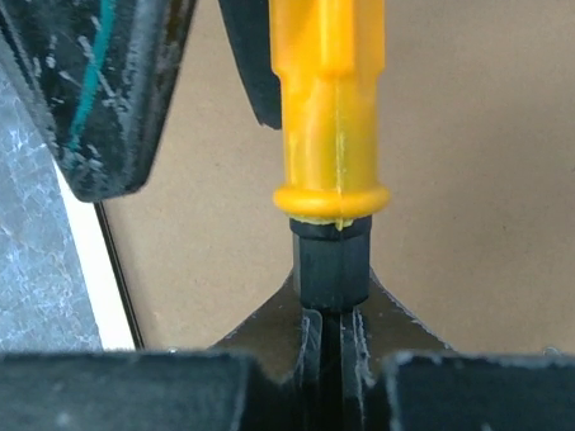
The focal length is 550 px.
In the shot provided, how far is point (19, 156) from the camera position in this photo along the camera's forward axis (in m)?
0.329

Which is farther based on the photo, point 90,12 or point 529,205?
point 529,205

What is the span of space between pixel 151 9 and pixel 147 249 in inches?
9.26

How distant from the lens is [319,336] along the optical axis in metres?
0.087

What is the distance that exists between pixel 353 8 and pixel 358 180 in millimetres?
27

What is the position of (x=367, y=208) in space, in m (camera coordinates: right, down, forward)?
(0.013, -0.001, 0.089)

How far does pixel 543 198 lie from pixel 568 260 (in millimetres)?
34

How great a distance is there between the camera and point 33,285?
31.0cm

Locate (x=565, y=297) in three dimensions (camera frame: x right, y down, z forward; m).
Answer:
(0.140, 0.041, 0.264)

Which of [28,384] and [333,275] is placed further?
[333,275]

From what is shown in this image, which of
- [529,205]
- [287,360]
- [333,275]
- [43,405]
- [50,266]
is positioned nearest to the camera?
[43,405]

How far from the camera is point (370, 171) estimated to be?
0.291ft

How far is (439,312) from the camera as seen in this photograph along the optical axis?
0.271 m

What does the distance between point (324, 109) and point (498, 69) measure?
0.249 metres

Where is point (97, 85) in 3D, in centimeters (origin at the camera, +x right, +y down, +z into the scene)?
(-2.7, -1.9, 8.0)

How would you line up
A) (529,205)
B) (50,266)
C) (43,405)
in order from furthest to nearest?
(50,266) > (529,205) > (43,405)

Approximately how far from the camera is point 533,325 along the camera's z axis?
264 mm

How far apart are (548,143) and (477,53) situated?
0.065 m

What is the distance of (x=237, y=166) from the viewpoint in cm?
30.0

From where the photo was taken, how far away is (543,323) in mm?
263

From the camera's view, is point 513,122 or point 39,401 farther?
point 513,122

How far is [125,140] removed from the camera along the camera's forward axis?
0.082 m
